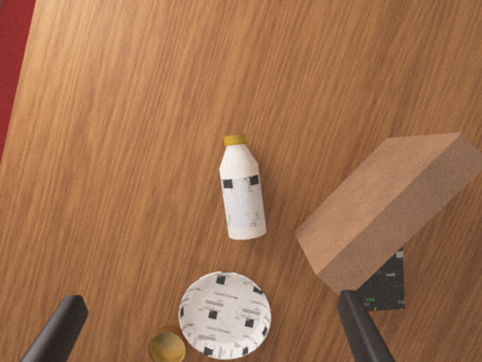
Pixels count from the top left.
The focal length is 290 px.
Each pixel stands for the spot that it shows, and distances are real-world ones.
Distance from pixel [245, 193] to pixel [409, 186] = 18.7 centimeters
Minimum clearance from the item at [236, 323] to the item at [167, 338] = 0.8 centimeters
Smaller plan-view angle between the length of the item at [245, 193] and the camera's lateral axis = 82°
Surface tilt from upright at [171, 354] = 89°
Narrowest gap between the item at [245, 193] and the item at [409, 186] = 4.4 centimeters
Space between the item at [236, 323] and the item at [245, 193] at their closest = 5.8 centimeters
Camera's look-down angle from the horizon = 83°
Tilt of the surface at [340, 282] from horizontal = 0°
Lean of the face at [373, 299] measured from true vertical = 90°
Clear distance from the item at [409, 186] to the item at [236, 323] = 9.3 centimeters
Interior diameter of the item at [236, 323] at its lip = 13.5 centimeters
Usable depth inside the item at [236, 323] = 1.8 centimeters
